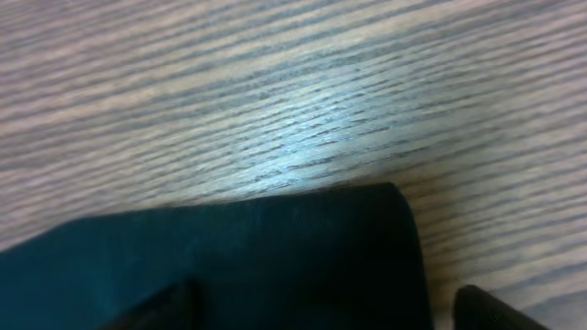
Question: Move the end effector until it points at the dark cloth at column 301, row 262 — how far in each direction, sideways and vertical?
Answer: Left 0.006 m, up 0.005 m

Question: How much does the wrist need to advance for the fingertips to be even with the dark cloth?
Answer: 0.011 m

